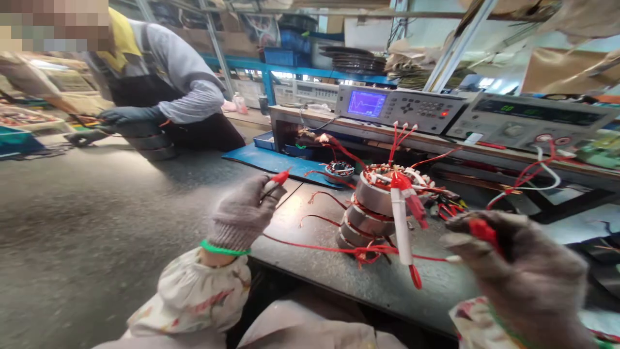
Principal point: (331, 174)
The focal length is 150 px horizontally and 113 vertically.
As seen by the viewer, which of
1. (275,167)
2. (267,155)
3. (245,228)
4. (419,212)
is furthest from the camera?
(267,155)

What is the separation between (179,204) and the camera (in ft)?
1.535

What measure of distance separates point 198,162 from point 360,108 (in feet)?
2.417

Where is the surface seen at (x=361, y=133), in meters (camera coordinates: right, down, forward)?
(0.112, -0.204, 0.562)

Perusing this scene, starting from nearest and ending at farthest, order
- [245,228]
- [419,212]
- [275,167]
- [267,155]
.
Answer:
[419,212] < [245,228] < [275,167] < [267,155]

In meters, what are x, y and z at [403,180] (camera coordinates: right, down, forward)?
(0.087, 0.008, 0.184)

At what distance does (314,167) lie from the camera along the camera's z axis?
67.1 cm

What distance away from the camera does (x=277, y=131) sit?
0.721 metres

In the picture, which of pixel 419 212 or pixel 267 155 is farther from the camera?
pixel 267 155

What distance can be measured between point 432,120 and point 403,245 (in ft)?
1.728

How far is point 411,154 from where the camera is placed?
67.4 centimetres

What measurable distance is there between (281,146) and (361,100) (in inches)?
18.15

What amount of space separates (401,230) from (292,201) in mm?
409

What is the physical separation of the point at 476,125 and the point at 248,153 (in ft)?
3.058

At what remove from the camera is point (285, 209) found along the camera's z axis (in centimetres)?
48.8

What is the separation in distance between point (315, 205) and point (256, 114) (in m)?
1.558

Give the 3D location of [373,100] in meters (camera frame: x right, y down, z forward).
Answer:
(0.146, -0.340, 0.524)

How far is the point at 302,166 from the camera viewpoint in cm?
67.4

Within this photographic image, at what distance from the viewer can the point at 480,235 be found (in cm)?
13.1

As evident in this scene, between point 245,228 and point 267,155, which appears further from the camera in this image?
point 267,155

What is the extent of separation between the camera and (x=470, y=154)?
1.612 ft

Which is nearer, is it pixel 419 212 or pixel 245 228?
pixel 419 212

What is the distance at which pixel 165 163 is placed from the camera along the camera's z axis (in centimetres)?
62.9
